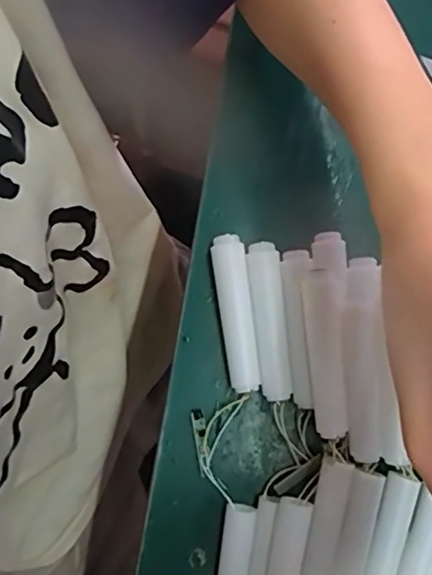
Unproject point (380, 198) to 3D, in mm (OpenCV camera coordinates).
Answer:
(65, -35, 222)

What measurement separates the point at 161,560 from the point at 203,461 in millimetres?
58

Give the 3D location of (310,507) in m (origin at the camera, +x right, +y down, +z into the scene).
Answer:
(0.050, 0.116, 0.301)

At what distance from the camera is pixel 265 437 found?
32.9 centimetres

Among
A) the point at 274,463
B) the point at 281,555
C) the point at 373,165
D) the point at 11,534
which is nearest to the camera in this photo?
the point at 373,165

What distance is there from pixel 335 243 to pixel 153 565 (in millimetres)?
208

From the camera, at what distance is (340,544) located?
0.29 m

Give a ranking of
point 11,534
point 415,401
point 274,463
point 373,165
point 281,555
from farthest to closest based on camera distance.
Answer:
point 11,534 → point 274,463 → point 281,555 → point 373,165 → point 415,401

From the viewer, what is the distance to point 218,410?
0.33 meters

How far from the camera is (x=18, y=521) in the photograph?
0.47m

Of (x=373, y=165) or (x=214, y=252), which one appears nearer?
(x=373, y=165)

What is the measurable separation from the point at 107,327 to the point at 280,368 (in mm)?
187

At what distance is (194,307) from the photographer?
33.9 cm

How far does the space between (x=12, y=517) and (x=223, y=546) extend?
235 mm

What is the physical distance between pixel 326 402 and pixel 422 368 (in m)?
0.12

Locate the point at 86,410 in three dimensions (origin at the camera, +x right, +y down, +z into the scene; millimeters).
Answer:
(-105, 100, 463)

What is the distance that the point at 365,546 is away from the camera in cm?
29.4

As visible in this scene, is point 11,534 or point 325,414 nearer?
point 325,414

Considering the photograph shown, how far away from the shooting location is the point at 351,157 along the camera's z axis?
1.175 feet

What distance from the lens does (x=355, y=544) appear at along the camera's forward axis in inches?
11.59

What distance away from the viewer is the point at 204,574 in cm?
30.9

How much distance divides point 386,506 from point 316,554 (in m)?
0.04
